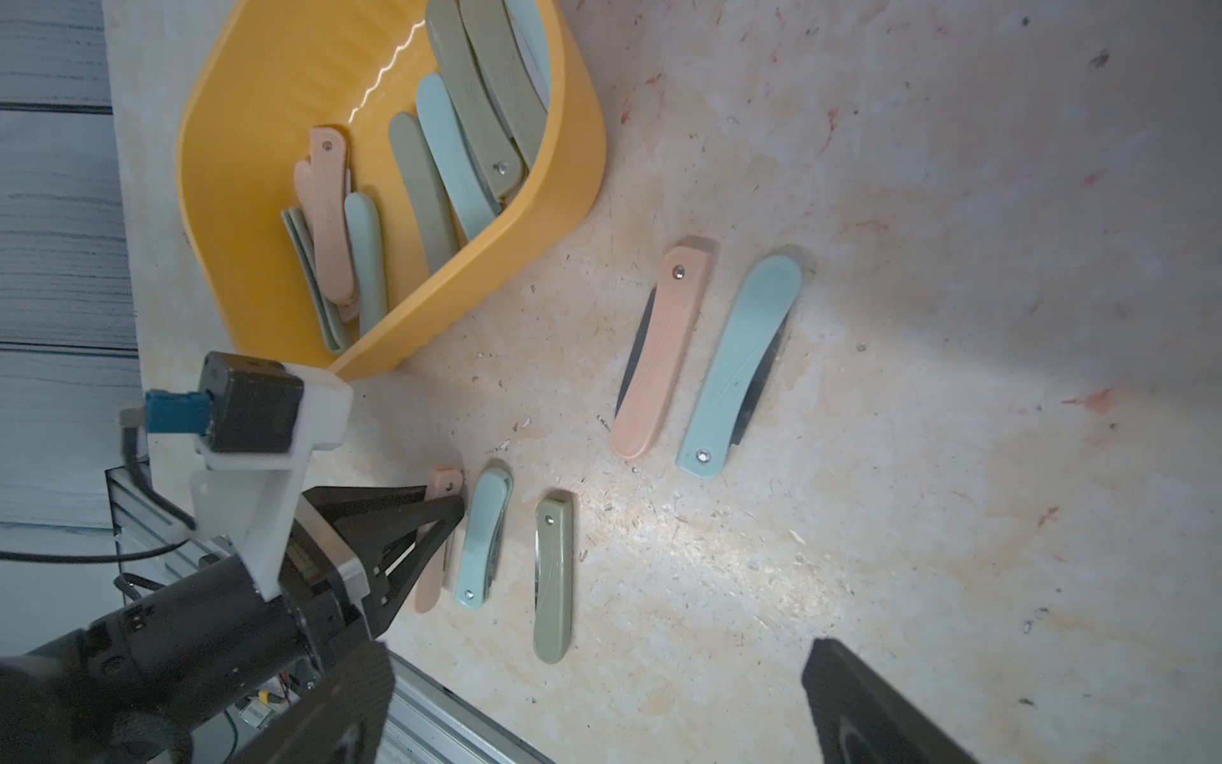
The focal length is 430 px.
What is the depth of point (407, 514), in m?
0.24
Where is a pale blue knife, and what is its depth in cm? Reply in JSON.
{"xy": [736, 377], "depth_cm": 19.0}
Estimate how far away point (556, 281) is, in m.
0.23
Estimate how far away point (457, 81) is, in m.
0.22
